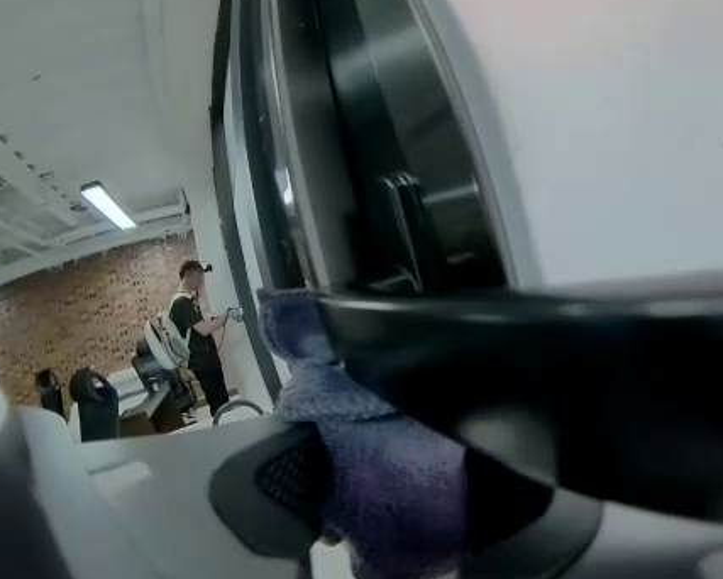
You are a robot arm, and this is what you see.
Prompt: What is the depth value of the cloth at (371,471) (inches)? Tell me briefly.
Response: 3.1 inches from the camera.

Prompt: Tell me how far it is between point (285,476) and the cloth at (371,471). Report lengths in inches. Tell me briefly.
Response: It comes to 1.2 inches.

Prompt: Point (430,215) vs point (552,197): how much deeper into the scene is the first (inches)? Tell me briefly.
Response: Point (430,215) sits 1.2 inches further back.

Prompt: What depth would a depth sensor at the camera report for point (315,248) (inches)? Tell me briefly.
Response: Around 5.1 inches.

